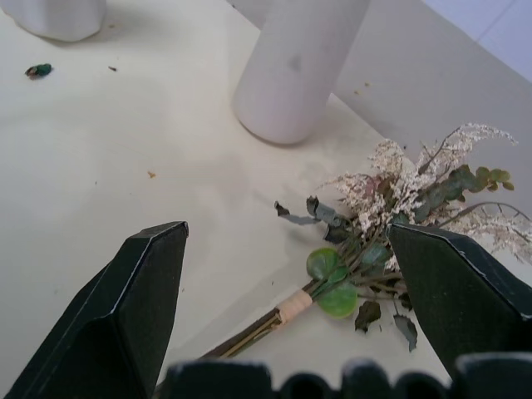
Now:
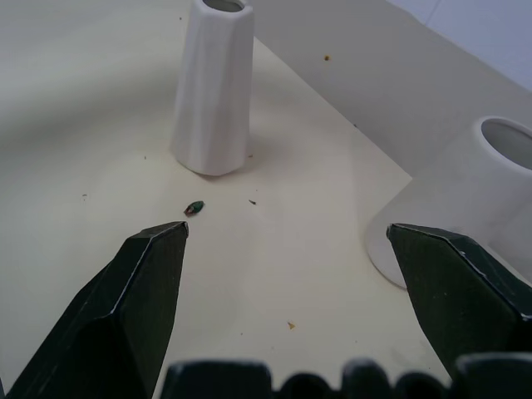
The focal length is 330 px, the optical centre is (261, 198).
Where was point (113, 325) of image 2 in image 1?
on the gripper
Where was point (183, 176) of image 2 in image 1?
[23, 39]
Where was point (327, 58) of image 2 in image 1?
out of view
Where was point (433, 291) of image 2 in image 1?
on the gripper
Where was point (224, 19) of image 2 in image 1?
out of view
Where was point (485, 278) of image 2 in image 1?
on the gripper
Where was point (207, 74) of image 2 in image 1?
out of view
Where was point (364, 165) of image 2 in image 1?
[242, 42]
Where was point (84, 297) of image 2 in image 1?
on the gripper
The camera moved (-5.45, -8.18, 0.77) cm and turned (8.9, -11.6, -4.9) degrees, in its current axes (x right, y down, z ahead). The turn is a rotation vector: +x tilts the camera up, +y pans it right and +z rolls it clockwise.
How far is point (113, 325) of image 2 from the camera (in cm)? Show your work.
In image 1: it moves with the camera, so can't triangulate
Depth by eye ≈ 5.8 cm
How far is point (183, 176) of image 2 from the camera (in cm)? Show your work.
In image 1: (23, 39)
Lens distortion: small
Corrected for the turn = (23, 39) rotated by (-8.9, 11.6, 4.9) degrees = (132, 97)
Disparity in y = 97 − 176 = -79 px
Pixels from centre = 97 − 198 = -101 px
Depth = (focal length × move down − pixels from centre × move ahead) / disparity = (330 × (-8.18) − (-101) × 0.77) / (-79) = (-2699.4 − (-77.77)) / (-79) = -2621.63 / (-79) = 33.2 cm
